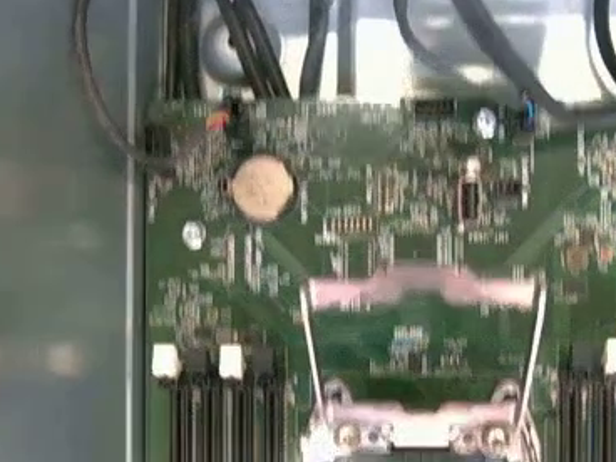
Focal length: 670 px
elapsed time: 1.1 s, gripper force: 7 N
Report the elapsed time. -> 1.1 s
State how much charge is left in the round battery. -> Can't tell from the photo.
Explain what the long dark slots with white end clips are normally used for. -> They are normally used for holding memory modules.
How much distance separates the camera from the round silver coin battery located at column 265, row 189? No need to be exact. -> approx. 216 mm
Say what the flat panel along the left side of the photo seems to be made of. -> It seems to be made of grey metal.
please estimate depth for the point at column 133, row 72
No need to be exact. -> approx. 225 mm
